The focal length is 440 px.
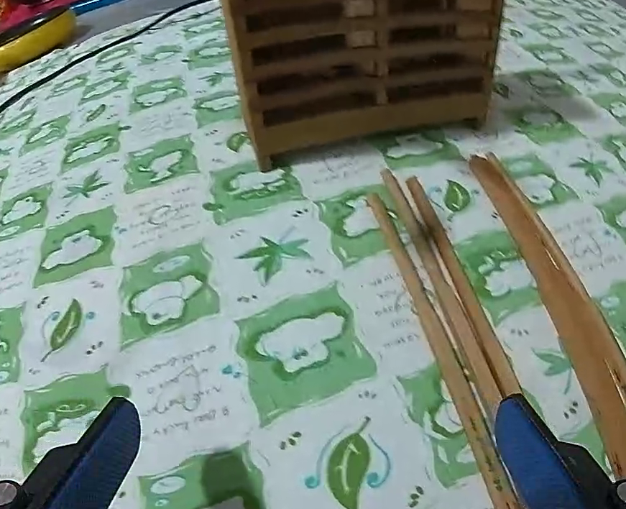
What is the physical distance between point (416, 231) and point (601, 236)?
0.10 metres

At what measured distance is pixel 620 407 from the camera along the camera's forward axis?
126 millimetres

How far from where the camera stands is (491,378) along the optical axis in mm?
141

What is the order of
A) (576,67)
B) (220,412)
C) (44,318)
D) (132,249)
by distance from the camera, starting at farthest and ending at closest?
(576,67), (132,249), (44,318), (220,412)

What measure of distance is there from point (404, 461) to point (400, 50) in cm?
18.4

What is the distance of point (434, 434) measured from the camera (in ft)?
0.43

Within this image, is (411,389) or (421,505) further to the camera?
(411,389)

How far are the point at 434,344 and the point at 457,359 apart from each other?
10mm

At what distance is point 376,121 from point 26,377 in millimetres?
211

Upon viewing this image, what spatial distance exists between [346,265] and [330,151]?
8.2 cm

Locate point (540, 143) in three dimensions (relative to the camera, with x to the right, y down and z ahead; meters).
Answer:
(0.136, -0.068, 0.236)

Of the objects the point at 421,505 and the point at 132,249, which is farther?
the point at 132,249

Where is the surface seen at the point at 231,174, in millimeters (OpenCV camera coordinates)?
(-43, -43, 230)

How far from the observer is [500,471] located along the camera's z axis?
0.12 meters

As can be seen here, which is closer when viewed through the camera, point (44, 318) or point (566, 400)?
point (566, 400)

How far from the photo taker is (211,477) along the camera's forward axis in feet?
0.41

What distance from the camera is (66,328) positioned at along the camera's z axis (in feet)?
0.55

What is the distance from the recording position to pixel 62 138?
278 mm

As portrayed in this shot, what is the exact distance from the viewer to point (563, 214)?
0.642ft

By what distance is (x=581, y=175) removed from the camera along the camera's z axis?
21.4cm

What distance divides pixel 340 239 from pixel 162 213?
9.0cm

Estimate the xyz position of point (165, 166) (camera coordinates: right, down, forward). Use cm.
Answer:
(-8.3, -5.0, 23.9)

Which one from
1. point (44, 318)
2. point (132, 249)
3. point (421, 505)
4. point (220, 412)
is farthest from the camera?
point (132, 249)
